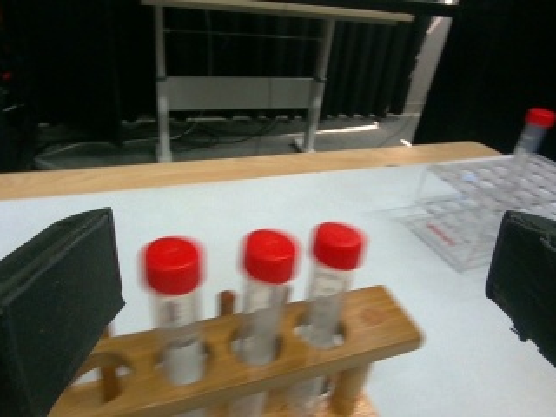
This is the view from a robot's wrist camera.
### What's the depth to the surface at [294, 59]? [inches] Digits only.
86.2

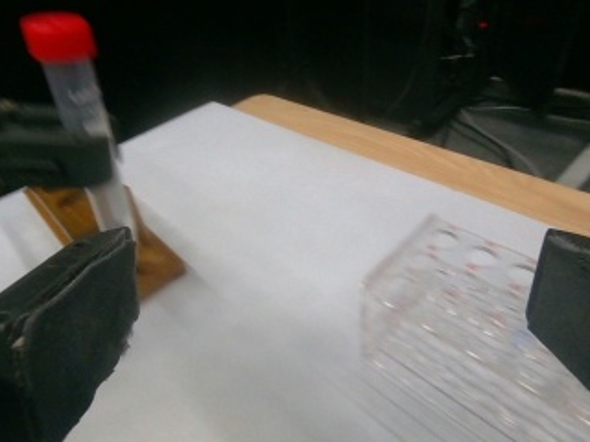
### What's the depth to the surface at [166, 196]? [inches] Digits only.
17.3

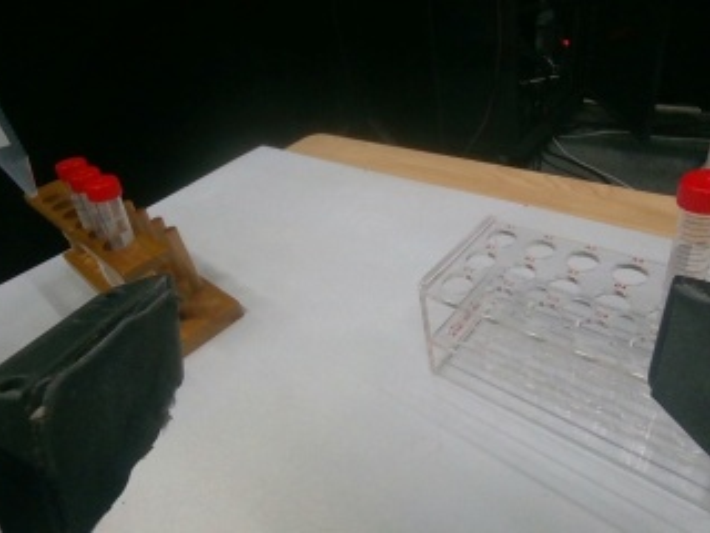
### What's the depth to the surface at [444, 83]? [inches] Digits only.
59.8

